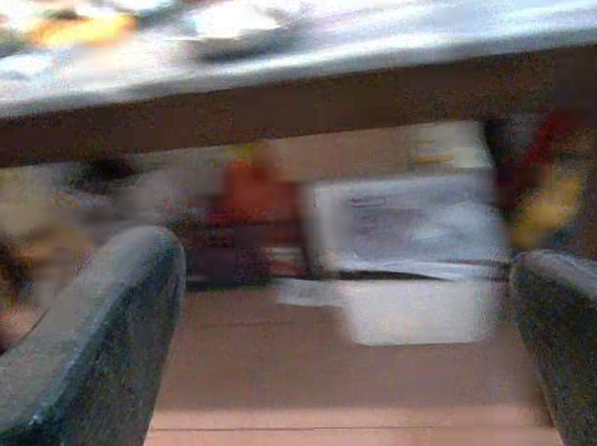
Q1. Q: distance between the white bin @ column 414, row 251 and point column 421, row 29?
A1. Best guess: 48 cm.

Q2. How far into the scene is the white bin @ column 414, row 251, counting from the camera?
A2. Roughly 93 cm from the viewpoint.

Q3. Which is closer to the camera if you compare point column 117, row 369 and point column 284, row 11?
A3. The closer one is point column 117, row 369.

